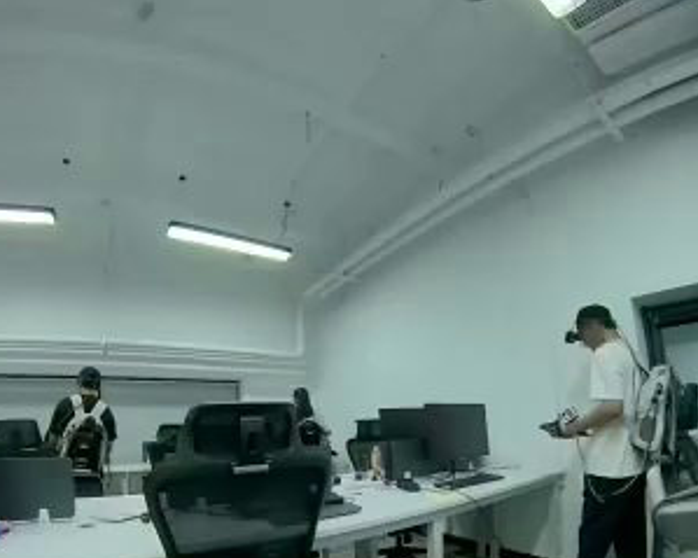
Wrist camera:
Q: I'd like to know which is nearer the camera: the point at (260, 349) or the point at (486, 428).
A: the point at (486, 428)
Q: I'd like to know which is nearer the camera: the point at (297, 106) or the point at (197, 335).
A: the point at (297, 106)
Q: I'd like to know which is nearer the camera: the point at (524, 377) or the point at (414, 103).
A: the point at (524, 377)
